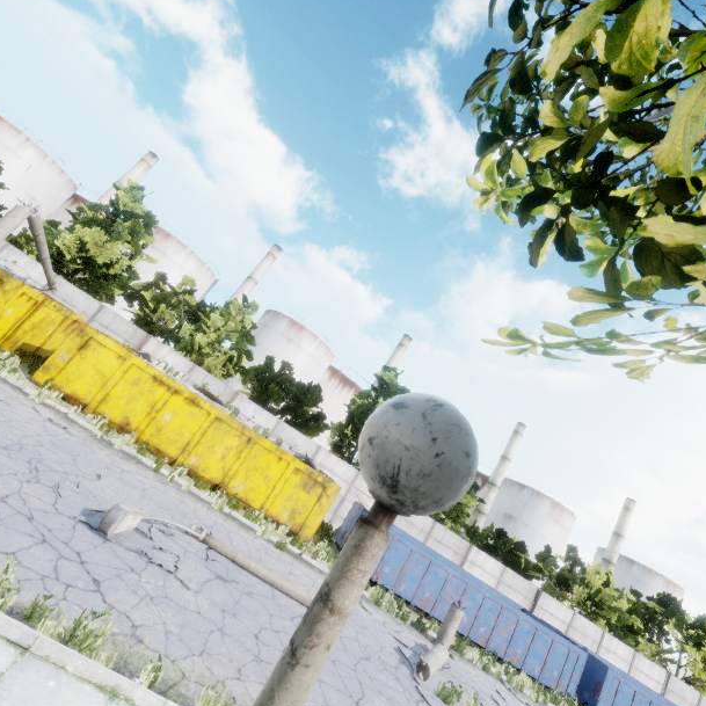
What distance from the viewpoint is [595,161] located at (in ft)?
5.11

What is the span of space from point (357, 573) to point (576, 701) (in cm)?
2363

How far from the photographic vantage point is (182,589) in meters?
6.59

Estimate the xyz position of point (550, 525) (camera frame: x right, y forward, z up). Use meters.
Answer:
(30.99, 57.49, -27.25)

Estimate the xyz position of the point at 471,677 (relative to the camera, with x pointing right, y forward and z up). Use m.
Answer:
(3.80, 11.70, -10.43)

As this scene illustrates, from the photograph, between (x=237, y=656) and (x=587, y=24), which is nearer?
(x=587, y=24)

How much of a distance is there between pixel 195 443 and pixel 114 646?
413 inches

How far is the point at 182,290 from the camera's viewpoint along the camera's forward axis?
85.8ft

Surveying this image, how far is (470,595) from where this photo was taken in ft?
52.1

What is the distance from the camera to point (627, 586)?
62062 mm

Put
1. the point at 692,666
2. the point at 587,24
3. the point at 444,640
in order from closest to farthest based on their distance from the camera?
the point at 587,24, the point at 444,640, the point at 692,666

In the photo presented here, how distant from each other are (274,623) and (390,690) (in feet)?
9.45

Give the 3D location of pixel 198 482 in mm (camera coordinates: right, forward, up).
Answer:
(-5480, 13226, -4648)

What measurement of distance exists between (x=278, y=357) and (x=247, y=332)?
2758cm

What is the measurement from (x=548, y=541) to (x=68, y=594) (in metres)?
67.6

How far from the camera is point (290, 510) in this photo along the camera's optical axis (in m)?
14.5

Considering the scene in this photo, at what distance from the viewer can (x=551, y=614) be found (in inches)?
934

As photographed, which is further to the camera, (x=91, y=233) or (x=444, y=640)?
(x=91, y=233)

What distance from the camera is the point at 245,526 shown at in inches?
485

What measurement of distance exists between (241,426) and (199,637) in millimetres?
9262

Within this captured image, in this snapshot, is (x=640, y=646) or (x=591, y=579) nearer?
(x=591, y=579)

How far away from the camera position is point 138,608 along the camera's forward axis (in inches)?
214

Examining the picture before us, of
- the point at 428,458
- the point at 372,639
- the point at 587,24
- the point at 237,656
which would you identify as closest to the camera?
the point at 428,458
